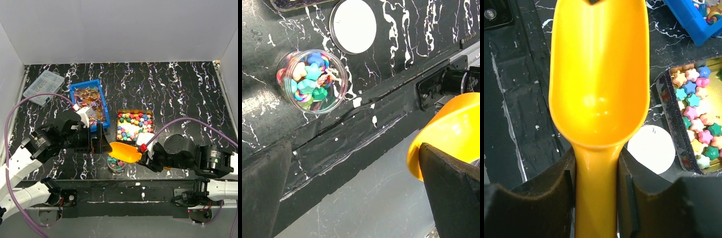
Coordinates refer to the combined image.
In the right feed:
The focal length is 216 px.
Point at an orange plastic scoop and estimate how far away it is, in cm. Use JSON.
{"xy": [597, 74], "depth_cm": 13.6}
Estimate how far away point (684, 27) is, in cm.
37.2
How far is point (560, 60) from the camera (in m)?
0.12
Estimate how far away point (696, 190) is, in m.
0.03
